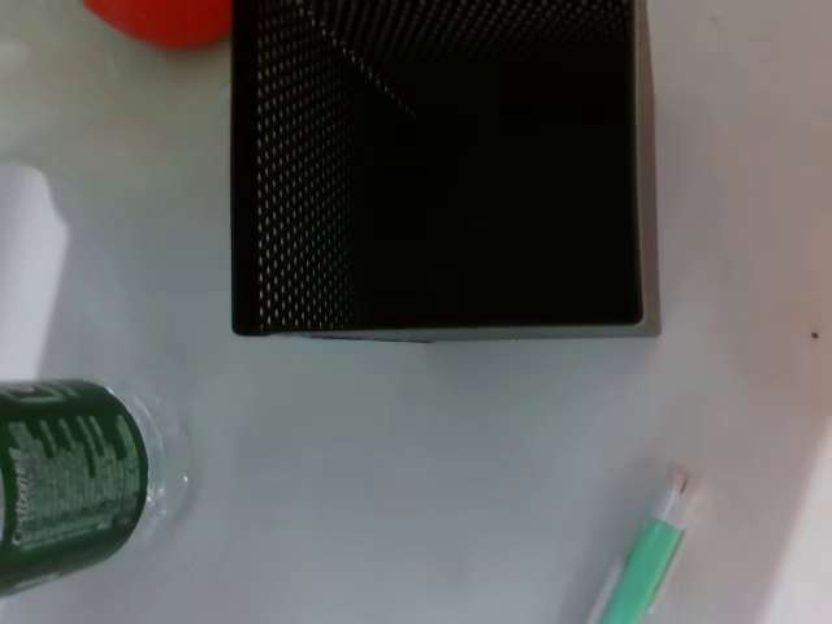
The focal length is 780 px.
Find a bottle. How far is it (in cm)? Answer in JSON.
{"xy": [94, 454], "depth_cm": 22.1}
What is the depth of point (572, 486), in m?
0.228
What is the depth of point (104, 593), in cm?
27.6
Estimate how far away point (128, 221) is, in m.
0.283
